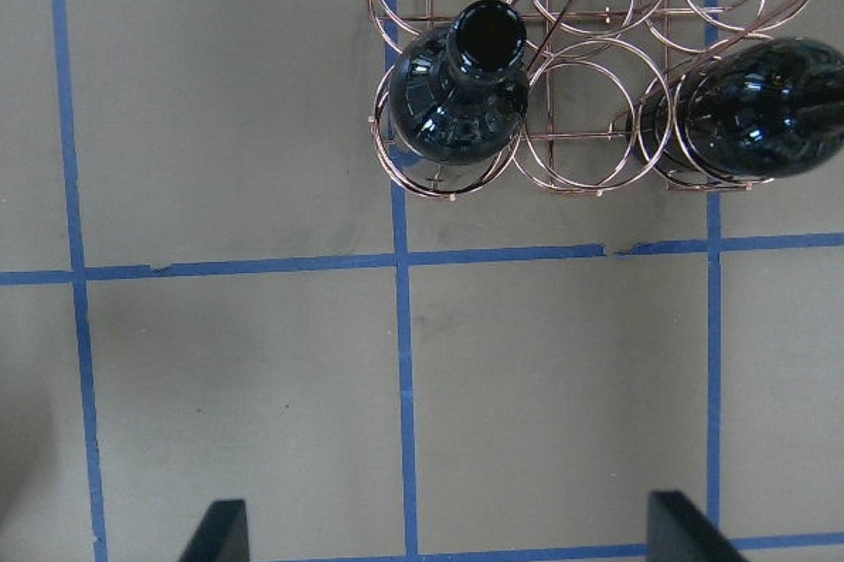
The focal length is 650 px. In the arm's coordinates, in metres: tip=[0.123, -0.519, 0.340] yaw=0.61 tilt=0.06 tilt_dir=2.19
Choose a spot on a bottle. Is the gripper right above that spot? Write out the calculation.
Bottle: at (468, 62)
Where the gripper would land: (412, 332)
Offset right in the image ≈ 0.016 m
Offset up in the image ≈ 0.130 m
Image right, in the arm's axes = (cos(yaw), sin(yaw)) = (cos(0.61), sin(0.61)) = (0.820, 0.573)
Image up, in the arm's axes = (-sin(yaw), cos(yaw)) = (-0.573, 0.820)
Move = offset right × image right + offset up × image up = 0.016 × (0.820, 0.573) + 0.130 × (-0.573, 0.820) = (-0.061, 0.116) m
New position = tip + move = (0.123, -0.519) + (-0.061, 0.116) = (0.062, -0.403) m
Distance to move = √((-0.061)² + 0.116²) = 0.131 m
Lined up (within 0.02 m)? 0.131 ≥ 0.02, so no
